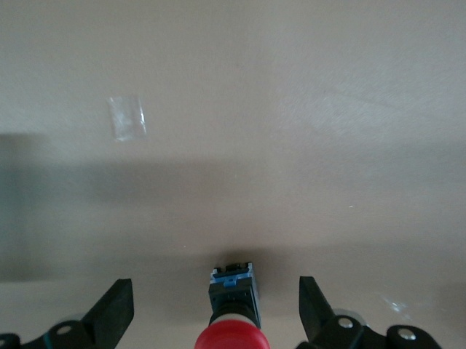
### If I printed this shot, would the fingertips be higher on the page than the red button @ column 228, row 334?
Yes.

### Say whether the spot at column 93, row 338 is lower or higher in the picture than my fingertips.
In the picture, the spot at column 93, row 338 appears lower than the fingertips.

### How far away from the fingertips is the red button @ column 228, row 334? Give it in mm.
It's 32mm.

